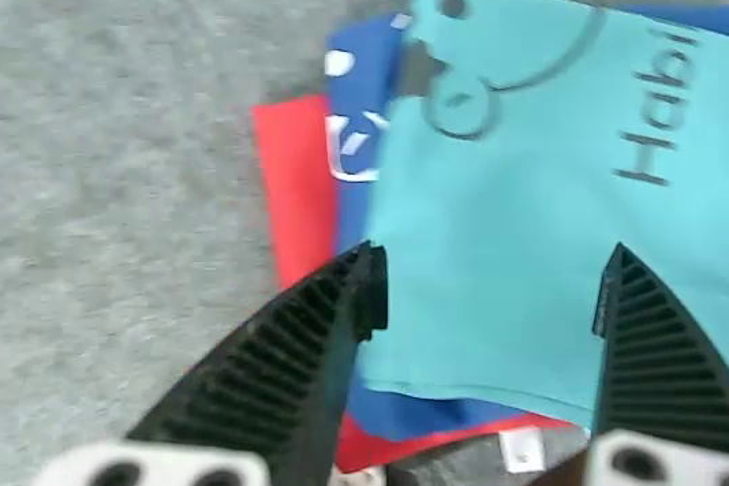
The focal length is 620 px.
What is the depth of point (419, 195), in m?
0.21
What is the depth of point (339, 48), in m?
0.24
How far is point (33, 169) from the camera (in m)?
0.25
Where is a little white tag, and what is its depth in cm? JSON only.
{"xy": [520, 442], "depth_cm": 24.8}
